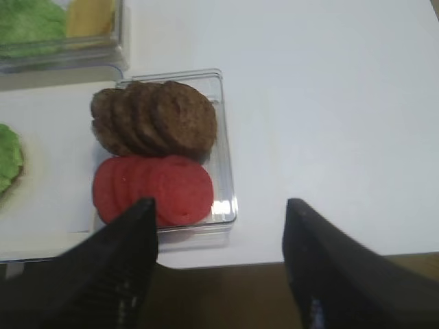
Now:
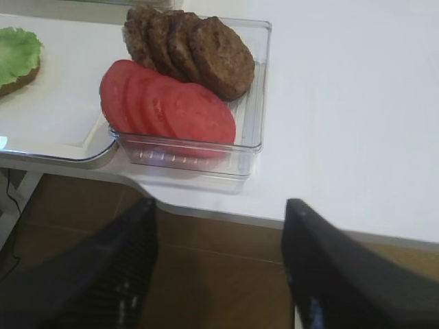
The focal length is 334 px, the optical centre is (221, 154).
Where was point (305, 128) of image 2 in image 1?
[270, 166]
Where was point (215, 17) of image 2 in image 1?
[169, 82]
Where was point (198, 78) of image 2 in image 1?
[169, 149]
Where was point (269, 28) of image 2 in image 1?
[220, 76]
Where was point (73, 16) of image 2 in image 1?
[32, 86]
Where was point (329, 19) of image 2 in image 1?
[275, 31]
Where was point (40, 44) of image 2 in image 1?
[18, 136]
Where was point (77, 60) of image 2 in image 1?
[54, 138]
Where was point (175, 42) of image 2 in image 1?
[142, 126]
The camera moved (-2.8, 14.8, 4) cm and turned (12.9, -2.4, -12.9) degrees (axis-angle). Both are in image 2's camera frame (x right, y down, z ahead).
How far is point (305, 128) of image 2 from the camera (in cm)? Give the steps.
Same point in image 1: (270, 166)
Lens distortion: small
Corrected for the turn = (270, 166) rotated by (-12.9, 2.4, 12.9) degrees = (274, 256)
Disparity in y = 256 - 128 = 128 px
Pixels from centre = 256 - 154 = 102 px
Depth = (focal length * move down - pixels from centre * move ahead) / disparity = (334 * 14.8 - 102 * 4) / 128 = (4943.2 - 408) / 128 = 4535.2 / 128 = 35.4 cm
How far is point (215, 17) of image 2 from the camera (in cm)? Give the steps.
Same point in image 1: (169, 82)
Lens distortion: small
Corrected for the turn = (169, 82) rotated by (-12.9, 2.4, 12.9) degrees = (193, 150)
Disparity in y = 150 - 17 = 133 px
Pixels from centre = 150 - 154 = -4 px
Depth = (focal length * move down - pixels from centre * move ahead) / disparity = (334 * 14.8 - (-4) * 4) / 133 = (4943.2 - (-16)) / 133 = 4959.2 / 133 = 37.3 cm
